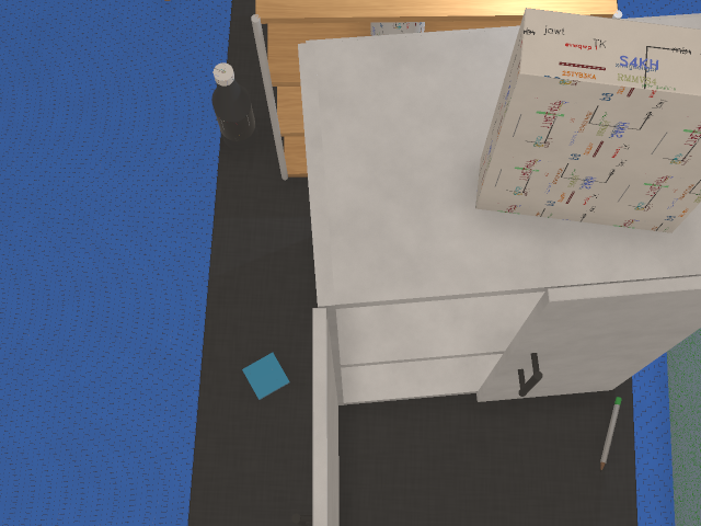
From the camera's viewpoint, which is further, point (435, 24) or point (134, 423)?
point (134, 423)

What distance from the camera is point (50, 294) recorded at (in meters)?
2.619

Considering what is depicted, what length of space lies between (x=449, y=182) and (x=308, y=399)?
2.227ft

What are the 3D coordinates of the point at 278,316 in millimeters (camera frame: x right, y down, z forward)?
(-117, 87, 1677)

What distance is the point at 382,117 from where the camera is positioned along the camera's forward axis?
3.523 ft

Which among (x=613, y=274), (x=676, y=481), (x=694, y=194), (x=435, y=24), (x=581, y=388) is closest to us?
(x=694, y=194)

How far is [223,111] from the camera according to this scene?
5.318ft

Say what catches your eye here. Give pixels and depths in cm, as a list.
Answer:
- pencil [610, 432]: 160.9 cm
- tile [265, 376]: 164.1 cm
- box [625, 118]: 80.4 cm
- bottle [233, 110]: 161.9 cm

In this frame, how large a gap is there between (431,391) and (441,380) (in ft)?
0.082

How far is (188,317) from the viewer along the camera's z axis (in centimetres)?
259.9

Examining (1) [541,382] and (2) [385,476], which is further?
(2) [385,476]

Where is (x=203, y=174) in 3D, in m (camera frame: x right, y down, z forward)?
(-0.387, -0.232, 2.710)

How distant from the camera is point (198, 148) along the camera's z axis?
8.961 ft

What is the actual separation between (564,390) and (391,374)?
0.898 feet

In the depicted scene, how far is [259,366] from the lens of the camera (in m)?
1.646

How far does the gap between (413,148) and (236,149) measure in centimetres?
74.6

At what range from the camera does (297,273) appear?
1.697 m

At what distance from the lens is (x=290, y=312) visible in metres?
1.678
